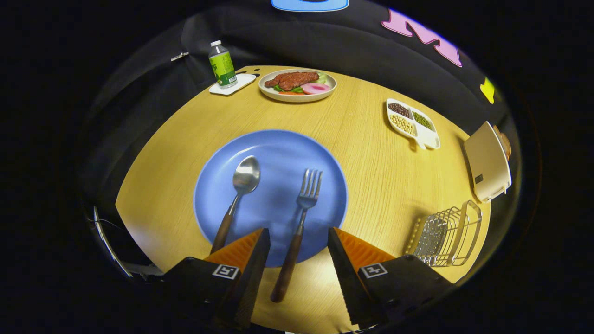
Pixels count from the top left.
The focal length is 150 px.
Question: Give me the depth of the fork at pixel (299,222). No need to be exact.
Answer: 18 cm

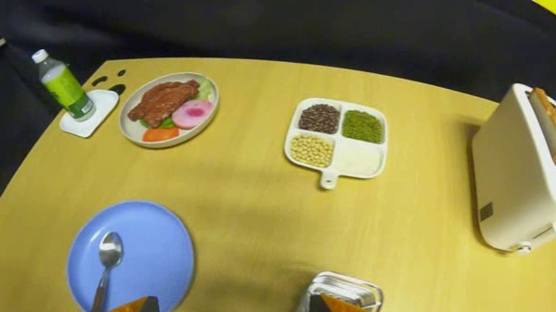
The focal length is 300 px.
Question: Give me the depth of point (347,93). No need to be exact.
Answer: 60 cm

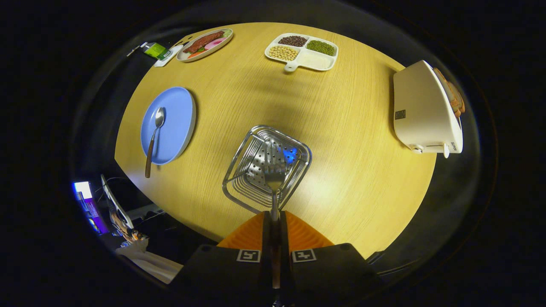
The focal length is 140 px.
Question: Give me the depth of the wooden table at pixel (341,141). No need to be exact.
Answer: 24 cm

